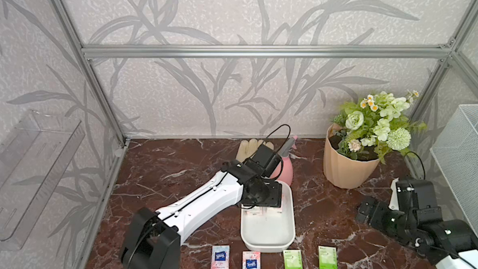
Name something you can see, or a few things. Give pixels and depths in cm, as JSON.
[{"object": "terracotta pot with flowers", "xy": [365, 131], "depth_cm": 87.5}]
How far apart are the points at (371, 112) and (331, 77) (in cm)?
24.8
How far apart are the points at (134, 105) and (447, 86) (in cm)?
112.8
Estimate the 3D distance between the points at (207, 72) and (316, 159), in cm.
52.4
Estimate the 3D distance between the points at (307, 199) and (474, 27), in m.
0.73
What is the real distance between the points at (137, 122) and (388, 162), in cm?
101.6
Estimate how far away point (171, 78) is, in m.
1.06
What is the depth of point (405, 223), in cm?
59.8
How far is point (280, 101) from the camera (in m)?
1.14
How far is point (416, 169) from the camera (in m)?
1.19
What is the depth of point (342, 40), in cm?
95.9
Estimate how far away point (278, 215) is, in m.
1.00
